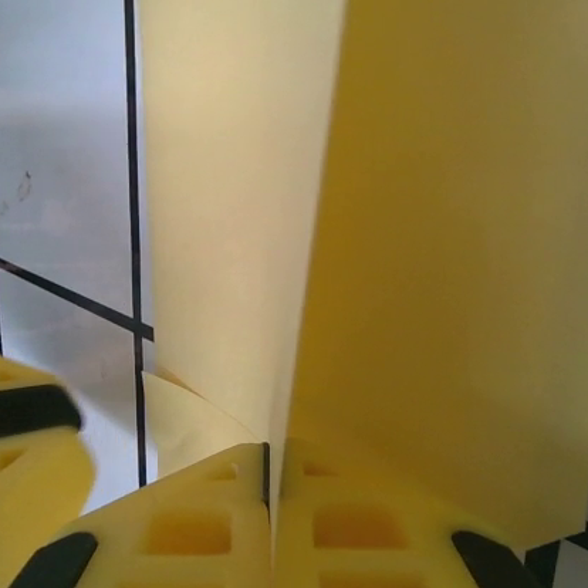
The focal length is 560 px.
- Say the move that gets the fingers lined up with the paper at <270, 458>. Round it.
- Left: 0 cm and up: 1 cm.
